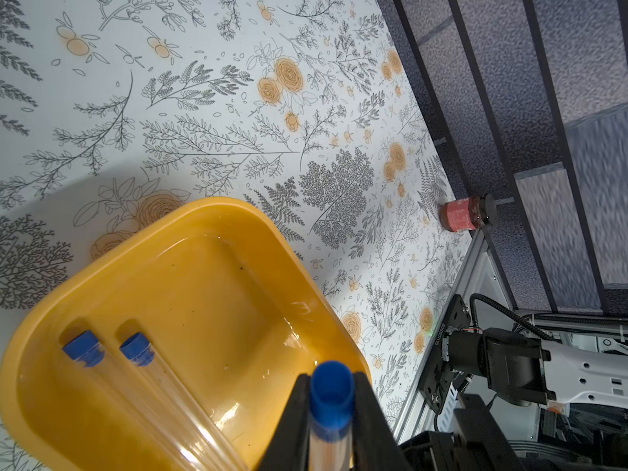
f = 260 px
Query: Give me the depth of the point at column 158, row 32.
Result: 23.9 centimetres
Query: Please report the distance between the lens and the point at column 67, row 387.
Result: 17.3 centimetres
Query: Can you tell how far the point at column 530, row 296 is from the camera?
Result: 65.2 centimetres
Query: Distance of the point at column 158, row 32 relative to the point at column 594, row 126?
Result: 62.3 centimetres
